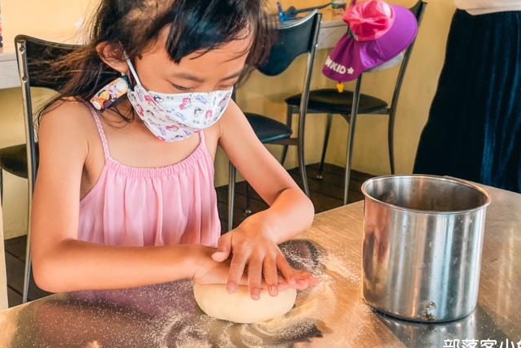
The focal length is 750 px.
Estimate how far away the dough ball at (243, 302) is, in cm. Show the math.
Edge pixels: (194, 297), (294, 303)
Real span ≈ 10.9 cm
Span in the image = √((294 - 194)² + (303 - 297)²) = 100 px
Depth = focal length × real span / span in the image = 750 × 10.9 / 100 = 81.8 cm
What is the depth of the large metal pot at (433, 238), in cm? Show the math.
Edge pixels: (425, 175), (425, 321)
Real span ≈ 15.4 cm
Span in the image = 321 - 175 = 146 px
Depth = focal length × real span / span in the image = 750 × 15.4 / 146 = 79.1 cm
